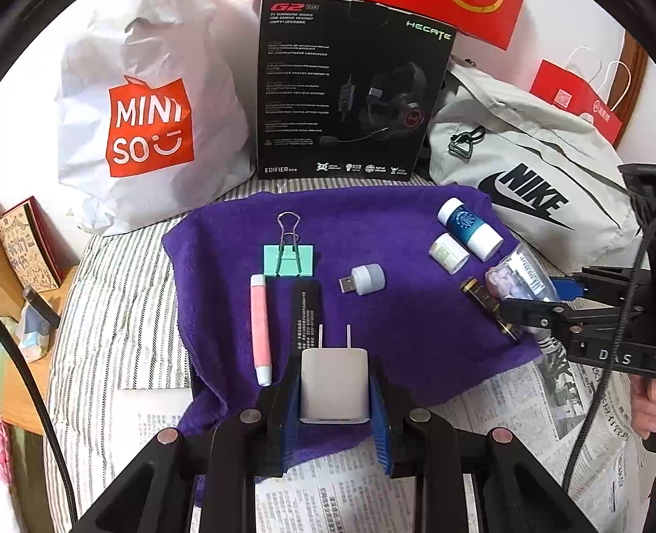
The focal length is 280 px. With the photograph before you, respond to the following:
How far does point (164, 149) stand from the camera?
0.194m

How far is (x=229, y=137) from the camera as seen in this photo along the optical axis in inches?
10.04

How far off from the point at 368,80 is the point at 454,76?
0.371 ft

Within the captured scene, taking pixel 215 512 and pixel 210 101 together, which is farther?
pixel 210 101

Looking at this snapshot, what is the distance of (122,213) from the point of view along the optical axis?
0.760 feet

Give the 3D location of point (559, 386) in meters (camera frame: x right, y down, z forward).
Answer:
(0.236, 0.114, 0.186)

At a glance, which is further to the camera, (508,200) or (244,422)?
(508,200)

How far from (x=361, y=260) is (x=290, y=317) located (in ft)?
0.291

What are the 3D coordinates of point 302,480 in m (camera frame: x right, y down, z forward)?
(-0.018, 0.135, 0.136)

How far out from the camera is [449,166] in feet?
1.112

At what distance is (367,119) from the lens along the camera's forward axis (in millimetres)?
292

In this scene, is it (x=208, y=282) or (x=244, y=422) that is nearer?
(x=244, y=422)

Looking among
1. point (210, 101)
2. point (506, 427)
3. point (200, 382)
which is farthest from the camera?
point (210, 101)

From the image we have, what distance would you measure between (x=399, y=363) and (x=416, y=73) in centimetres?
30.4

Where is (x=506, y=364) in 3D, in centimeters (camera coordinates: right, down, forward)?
(15.9, 8.3, 19.6)

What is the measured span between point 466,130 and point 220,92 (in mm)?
301

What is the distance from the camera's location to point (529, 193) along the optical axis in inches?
10.90

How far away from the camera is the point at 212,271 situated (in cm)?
21.7

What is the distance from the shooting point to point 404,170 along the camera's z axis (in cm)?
35.9

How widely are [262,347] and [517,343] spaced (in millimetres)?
226

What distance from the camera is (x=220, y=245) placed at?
0.773 feet

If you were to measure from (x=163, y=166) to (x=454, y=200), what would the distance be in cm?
30.3

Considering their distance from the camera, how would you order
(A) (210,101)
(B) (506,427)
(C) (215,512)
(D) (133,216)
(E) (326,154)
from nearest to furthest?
(C) (215,512), (B) (506,427), (A) (210,101), (D) (133,216), (E) (326,154)
